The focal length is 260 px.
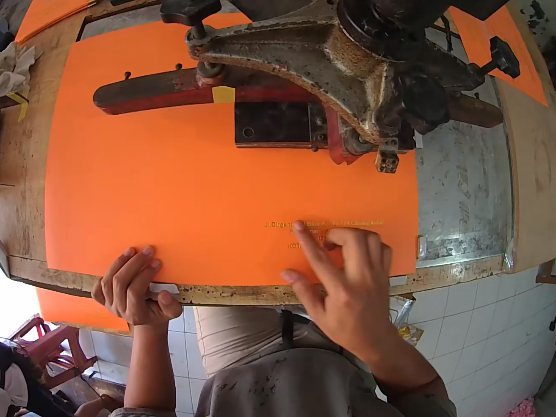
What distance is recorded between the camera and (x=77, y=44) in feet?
0.852

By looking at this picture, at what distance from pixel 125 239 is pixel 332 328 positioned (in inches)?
10.06

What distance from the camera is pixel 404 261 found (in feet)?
0.998

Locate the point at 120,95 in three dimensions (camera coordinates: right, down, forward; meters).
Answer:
(-0.147, -0.108, 0.197)

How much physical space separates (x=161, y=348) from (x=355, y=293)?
0.298 meters

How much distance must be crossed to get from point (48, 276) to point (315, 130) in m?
0.408

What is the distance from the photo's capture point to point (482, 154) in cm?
32.2

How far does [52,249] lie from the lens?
256mm

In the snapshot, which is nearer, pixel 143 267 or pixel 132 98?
pixel 132 98

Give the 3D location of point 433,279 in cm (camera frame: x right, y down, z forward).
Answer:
(22.5, 10.0, 31.6)

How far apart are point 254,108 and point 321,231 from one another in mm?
153

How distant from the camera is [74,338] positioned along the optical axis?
89.7 centimetres

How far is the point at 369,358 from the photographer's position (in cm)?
25.4

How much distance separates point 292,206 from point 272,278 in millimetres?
84

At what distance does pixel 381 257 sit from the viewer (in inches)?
9.82

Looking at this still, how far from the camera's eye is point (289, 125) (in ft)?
0.816

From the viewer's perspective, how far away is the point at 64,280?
0.261 m

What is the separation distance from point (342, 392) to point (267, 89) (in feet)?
1.206

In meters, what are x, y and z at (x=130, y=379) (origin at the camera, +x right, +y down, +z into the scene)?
(-0.239, 0.291, 0.315)
